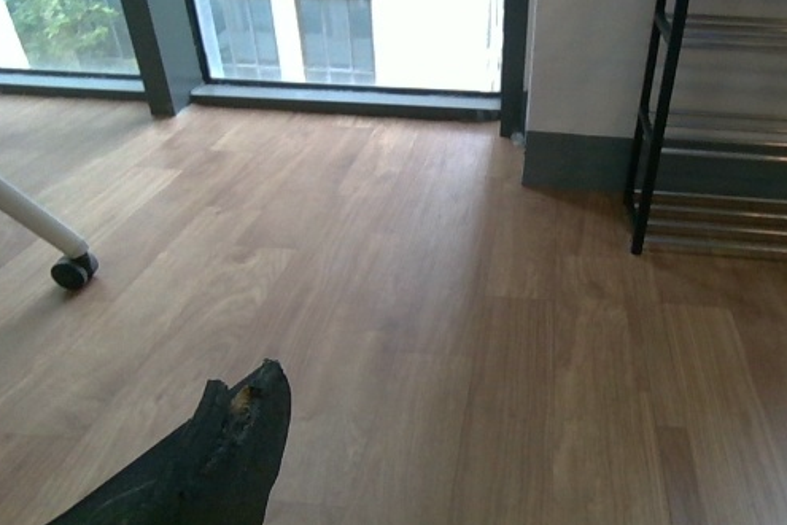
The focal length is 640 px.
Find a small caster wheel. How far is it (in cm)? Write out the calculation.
Position in the image: (73, 272)
Opposite edges: (59, 285), (91, 254)
Apparent span = √((91 - 59)² + (285 - 254)²) = 45 px
True span ≈ 6.5 cm
Depth = focal length × true span / apparent span = 640 × 6.5 / 45 = 92.4 cm
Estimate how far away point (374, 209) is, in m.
1.18
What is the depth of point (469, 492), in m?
0.67
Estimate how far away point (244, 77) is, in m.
1.74
